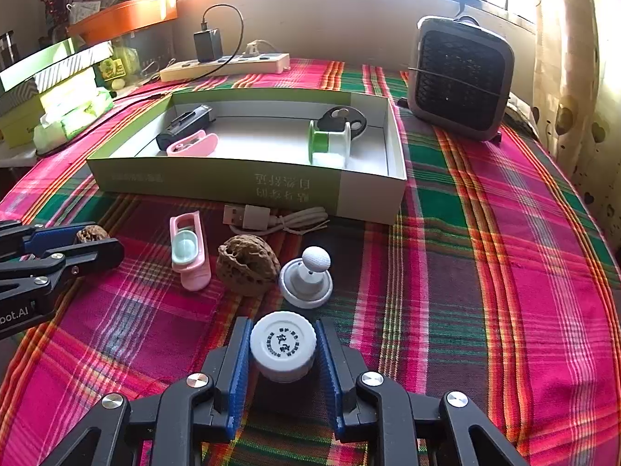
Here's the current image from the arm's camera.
> If both were the same real size, which would look smaller in the photo: the pink clip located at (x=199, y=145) or the walnut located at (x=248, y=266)?
The pink clip.
> If the two objects were actually the same size, which would look bigger in the image, the pink clip or the walnut?
The walnut.
> If someone viewed this photo upside down, would the walnut look lower than the pink clip to them?
No.
> When handing tools across in bottom-to-top image order, which of the pink clip or the white bottle cap located at (x=283, y=339) passes over first?
The white bottle cap.
